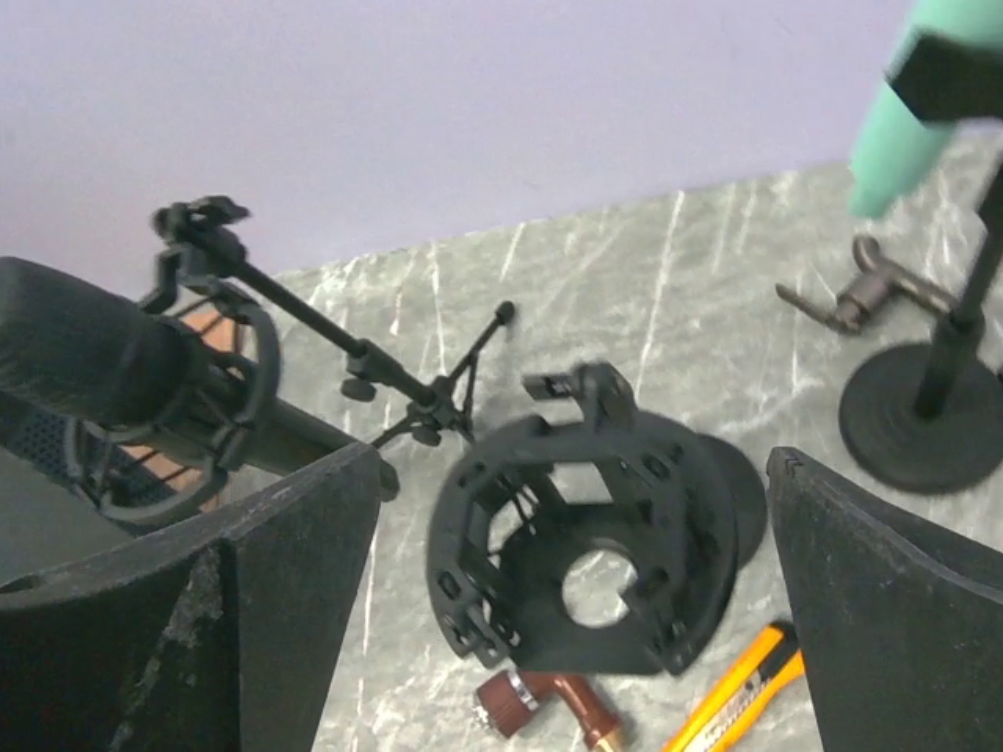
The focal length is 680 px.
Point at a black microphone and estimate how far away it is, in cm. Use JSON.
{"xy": [49, 337], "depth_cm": 20.9}
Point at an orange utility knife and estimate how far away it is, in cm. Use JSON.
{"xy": [770, 666], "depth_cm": 42.1}
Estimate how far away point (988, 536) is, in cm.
43.2
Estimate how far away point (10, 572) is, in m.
0.43
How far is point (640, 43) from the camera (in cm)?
47.2
